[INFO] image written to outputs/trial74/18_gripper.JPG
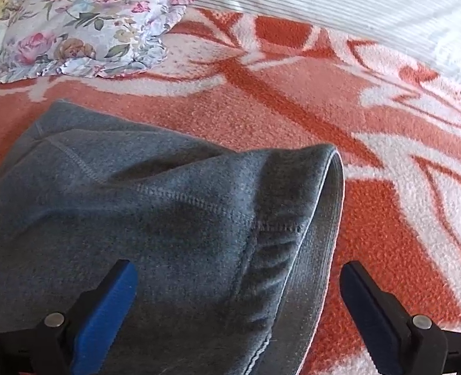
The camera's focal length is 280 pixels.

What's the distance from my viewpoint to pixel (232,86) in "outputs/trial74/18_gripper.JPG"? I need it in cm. About 38.4 cm.
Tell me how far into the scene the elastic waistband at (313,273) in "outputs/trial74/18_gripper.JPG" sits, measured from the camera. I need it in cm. About 14.0 cm.
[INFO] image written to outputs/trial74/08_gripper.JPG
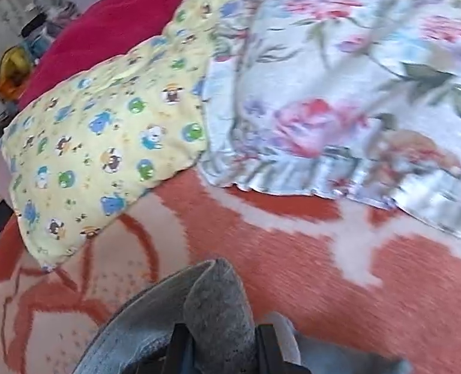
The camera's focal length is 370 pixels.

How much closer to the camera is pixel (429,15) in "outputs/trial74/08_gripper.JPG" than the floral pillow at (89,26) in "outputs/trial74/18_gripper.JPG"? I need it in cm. 9.5 cm.
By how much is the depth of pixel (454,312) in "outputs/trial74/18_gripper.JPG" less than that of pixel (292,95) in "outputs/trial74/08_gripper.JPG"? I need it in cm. 22.1 cm.
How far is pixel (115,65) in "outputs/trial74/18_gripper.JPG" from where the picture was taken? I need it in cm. About 41.0 cm.
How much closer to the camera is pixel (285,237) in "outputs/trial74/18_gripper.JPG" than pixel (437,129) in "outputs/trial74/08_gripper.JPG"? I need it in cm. 12.8 cm.
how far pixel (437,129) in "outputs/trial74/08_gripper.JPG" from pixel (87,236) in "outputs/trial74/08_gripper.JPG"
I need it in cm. About 43.4 cm.
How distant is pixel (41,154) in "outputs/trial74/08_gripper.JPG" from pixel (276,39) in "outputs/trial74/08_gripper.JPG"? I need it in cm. About 34.9 cm.
